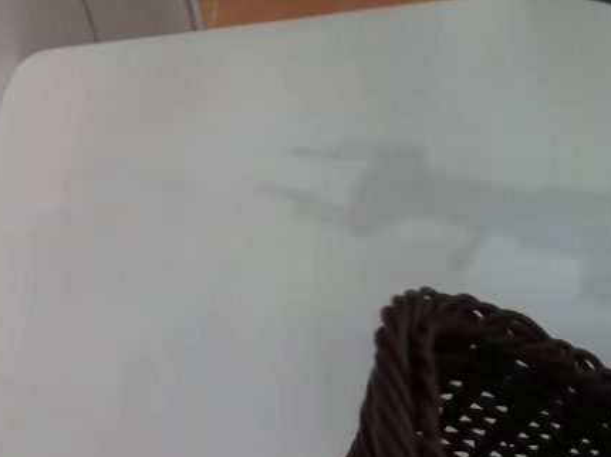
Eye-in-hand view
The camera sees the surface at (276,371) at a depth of 54.0 centimetres.
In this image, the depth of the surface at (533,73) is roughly 75.1 centimetres.
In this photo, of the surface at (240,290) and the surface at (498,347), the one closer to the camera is the surface at (498,347).
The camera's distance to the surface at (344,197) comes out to 66.2 centimetres.
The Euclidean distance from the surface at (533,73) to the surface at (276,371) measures 37.0 centimetres.
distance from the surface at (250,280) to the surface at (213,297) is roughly 2.9 centimetres
